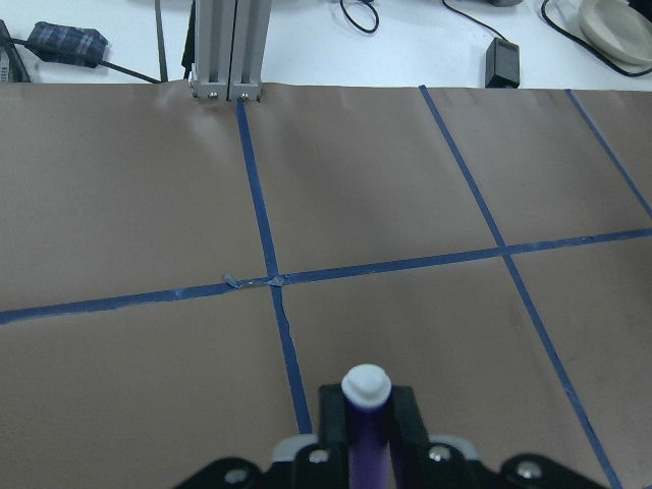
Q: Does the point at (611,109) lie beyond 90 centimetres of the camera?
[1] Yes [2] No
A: 2
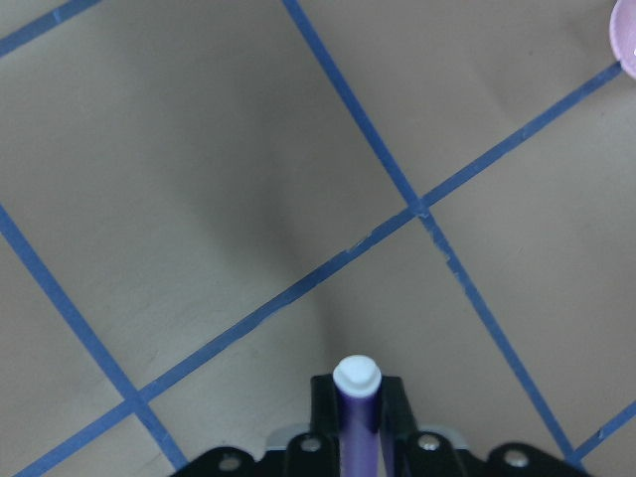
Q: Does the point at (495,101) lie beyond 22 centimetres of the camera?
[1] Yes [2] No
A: 1
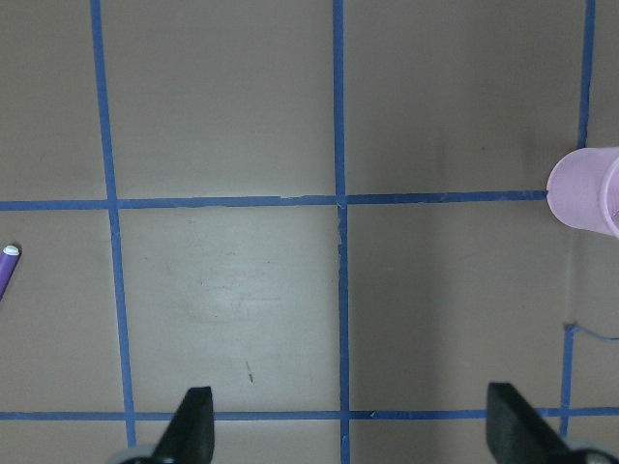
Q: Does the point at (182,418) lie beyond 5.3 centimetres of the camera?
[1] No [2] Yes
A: 2
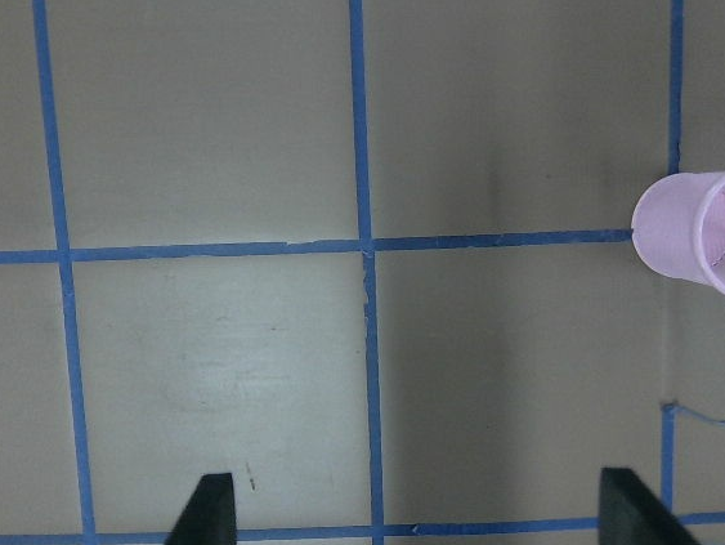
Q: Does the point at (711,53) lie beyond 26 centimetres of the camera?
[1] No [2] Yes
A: 2
